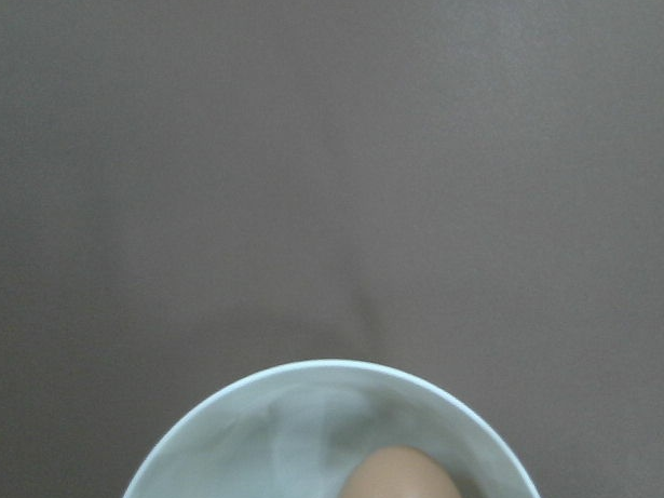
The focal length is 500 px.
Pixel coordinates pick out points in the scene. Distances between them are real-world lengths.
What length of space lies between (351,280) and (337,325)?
0.017 metres

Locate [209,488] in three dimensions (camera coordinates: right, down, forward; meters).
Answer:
(-0.038, 0.074, 0.155)

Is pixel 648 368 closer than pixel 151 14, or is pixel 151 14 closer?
pixel 648 368

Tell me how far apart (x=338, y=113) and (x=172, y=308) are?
0.096 metres

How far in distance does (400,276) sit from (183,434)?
0.298 ft

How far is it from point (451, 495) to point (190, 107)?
0.165 meters

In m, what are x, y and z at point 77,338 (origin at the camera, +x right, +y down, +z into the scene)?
(-0.092, 0.033, 0.183)

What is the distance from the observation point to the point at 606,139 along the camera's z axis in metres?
0.192

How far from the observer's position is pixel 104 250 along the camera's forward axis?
188 millimetres

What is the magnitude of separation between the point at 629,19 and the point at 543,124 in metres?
0.058

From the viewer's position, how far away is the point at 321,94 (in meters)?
0.197

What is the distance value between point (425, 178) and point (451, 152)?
0.014 metres

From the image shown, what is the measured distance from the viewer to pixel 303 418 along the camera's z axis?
0.166 meters

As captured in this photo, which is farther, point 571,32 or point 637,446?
point 571,32

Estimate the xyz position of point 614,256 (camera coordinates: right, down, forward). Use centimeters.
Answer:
(10.5, 0.3, 18.5)

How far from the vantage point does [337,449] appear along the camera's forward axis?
16.8cm

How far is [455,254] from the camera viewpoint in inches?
7.31

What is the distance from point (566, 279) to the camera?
184 millimetres

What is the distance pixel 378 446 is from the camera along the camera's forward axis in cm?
16.6

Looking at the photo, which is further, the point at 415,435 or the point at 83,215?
the point at 83,215

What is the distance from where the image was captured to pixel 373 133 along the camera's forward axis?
0.194 metres
